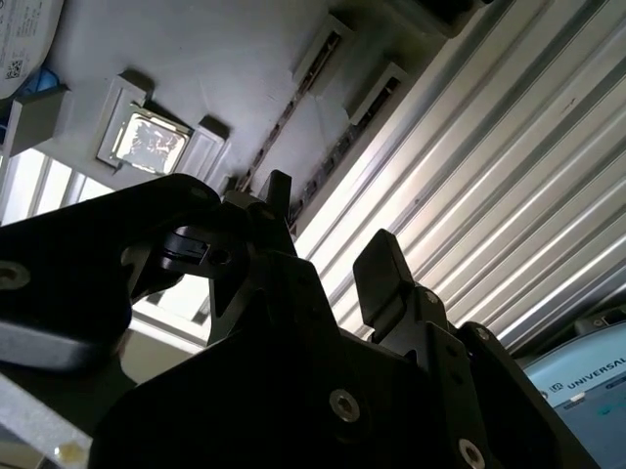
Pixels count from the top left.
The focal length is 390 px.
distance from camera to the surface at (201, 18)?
Approximately 19.4 cm.
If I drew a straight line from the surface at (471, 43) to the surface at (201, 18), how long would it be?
Approximately 14.2 cm.
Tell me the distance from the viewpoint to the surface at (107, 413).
Approximately 5.8 cm.
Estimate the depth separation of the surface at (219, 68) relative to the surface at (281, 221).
Approximately 8.5 cm.
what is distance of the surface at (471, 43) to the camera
Approximately 20.5 cm.
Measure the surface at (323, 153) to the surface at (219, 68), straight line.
Approximately 7.4 cm.
